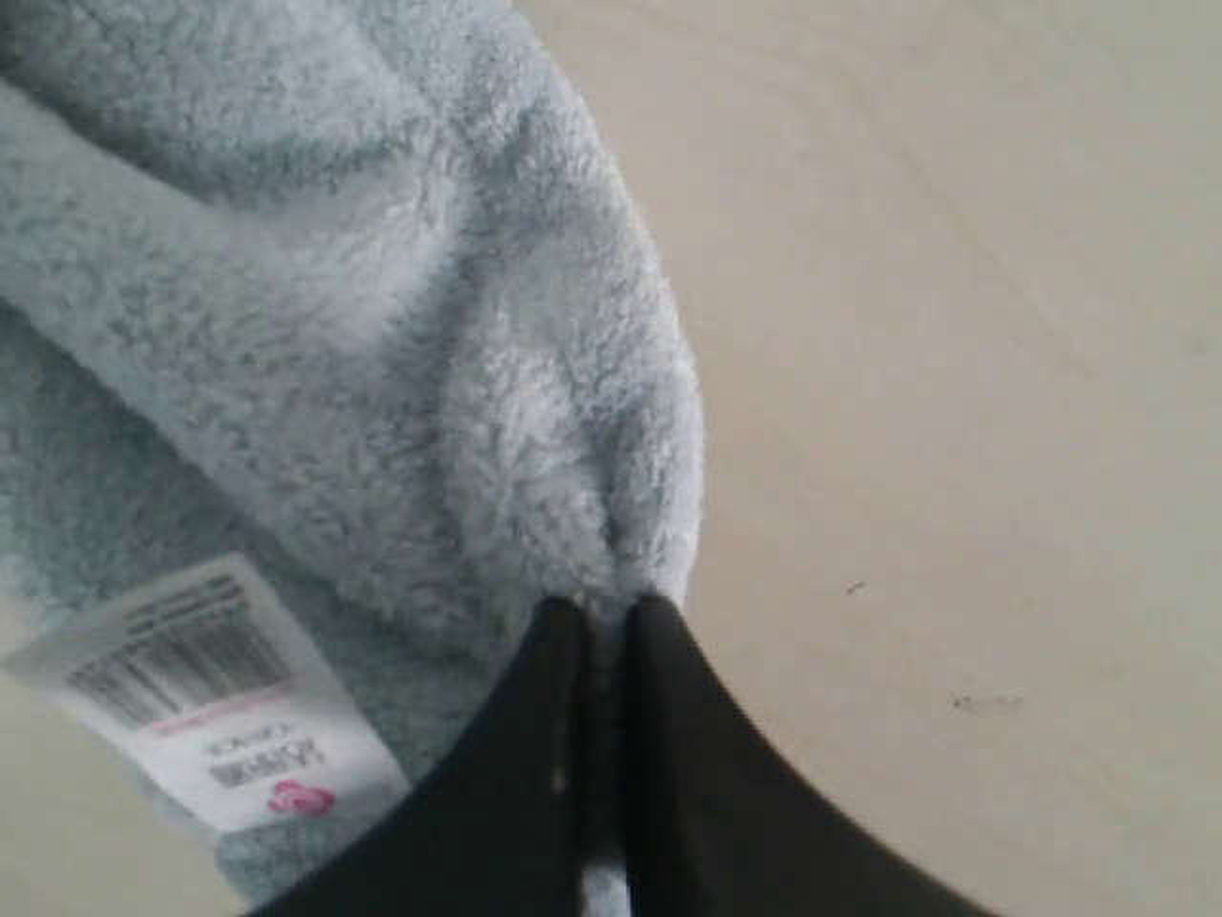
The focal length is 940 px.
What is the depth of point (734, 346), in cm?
14.6
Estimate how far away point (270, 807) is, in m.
0.134
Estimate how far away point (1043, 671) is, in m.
0.144
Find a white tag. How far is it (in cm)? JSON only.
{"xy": [210, 698], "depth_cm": 12.9}
